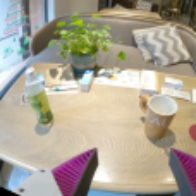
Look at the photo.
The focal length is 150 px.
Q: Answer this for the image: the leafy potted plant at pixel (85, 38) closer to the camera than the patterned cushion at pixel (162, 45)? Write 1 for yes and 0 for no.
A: 1
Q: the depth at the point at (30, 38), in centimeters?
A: approx. 160.9 cm
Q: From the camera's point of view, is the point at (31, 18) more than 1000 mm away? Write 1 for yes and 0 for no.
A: 1
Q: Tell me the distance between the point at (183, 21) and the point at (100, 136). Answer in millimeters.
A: approx. 6285 mm
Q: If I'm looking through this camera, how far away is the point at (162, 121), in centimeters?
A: approx. 39.3 cm
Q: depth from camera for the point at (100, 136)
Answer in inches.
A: approx. 19.2 in
